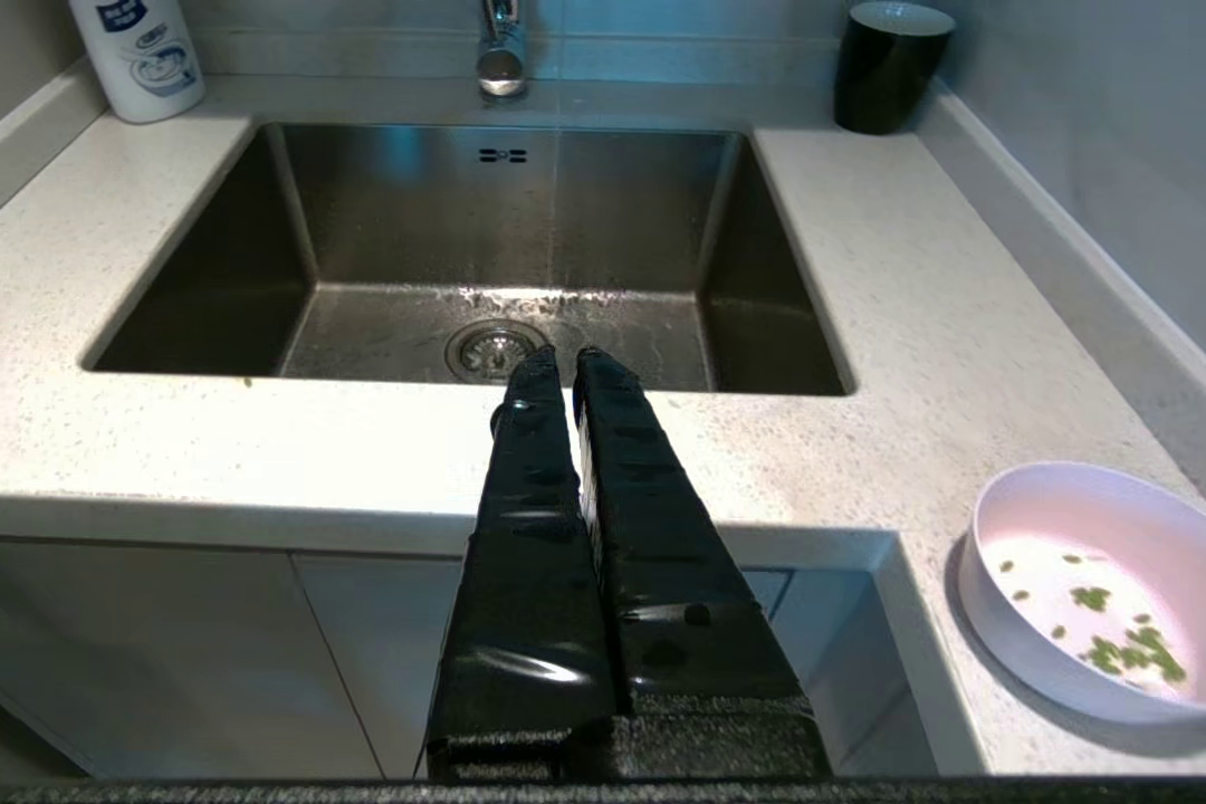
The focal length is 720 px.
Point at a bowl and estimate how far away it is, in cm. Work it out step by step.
Pixel: (1096, 565)
Opposite edges: (1095, 466), (1095, 716)
Size in pixels = 716 - 466 = 250 px
Physical size ≈ 11.5 cm
Depth = focal length · physical size / size in pixels = 720 · 11.5 / 250 = 33.1 cm
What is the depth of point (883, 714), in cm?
39.3
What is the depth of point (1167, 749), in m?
0.29
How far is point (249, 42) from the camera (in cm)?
76.3
